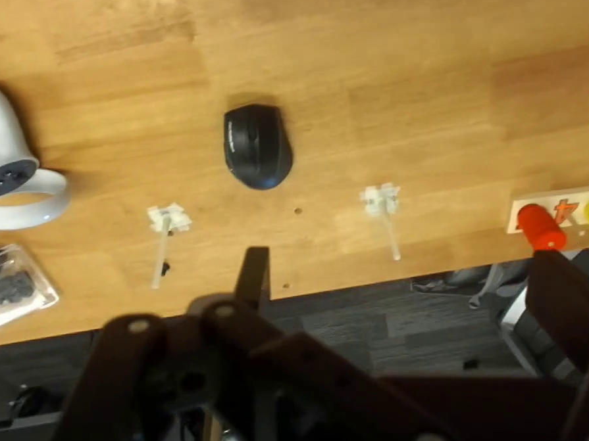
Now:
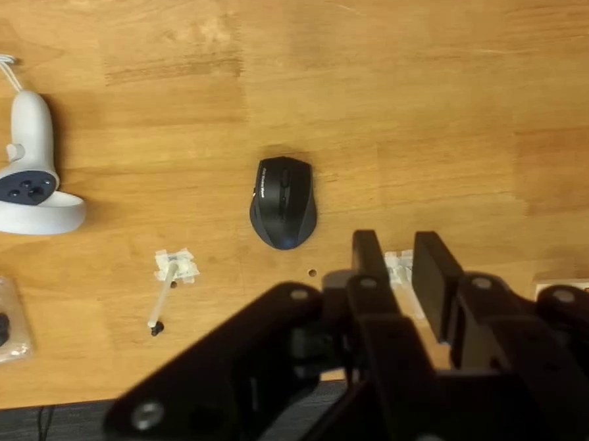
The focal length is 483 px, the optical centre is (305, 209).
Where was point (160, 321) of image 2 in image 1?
[165, 263]
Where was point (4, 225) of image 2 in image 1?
out of view
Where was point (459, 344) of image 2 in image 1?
on the gripper
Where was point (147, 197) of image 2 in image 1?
[127, 164]
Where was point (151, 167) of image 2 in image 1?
[124, 137]
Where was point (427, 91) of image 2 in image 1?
[396, 31]
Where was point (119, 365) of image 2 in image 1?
[137, 297]
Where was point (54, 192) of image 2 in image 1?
[37, 170]
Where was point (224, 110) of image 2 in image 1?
[185, 76]
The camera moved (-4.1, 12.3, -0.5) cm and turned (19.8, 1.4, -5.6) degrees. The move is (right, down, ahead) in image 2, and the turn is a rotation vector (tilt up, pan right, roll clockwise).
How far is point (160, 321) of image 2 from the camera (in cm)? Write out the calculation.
Same point in image 1: (165, 263)
Lens distortion: small
Without the rotation = (165, 263) rotated by (-19.8, -1.4, 5.6) degrees = (123, 430)
Shift in y = 430 - 321 = 109 px
Pixels from centre = 430 - 209 = 221 px
Depth = (focal length * move down - pixels from centre * move ahead) / shift = (483 * 12.3 - 221 * (-0.5)) / 109 = (5940.9 - (-110.5)) / 109 = 6051.4 / 109 = 55.5 cm
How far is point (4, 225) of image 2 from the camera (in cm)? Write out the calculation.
Same point in image 1: out of view, so can't triangulate
Depth ≈ 42.4 cm
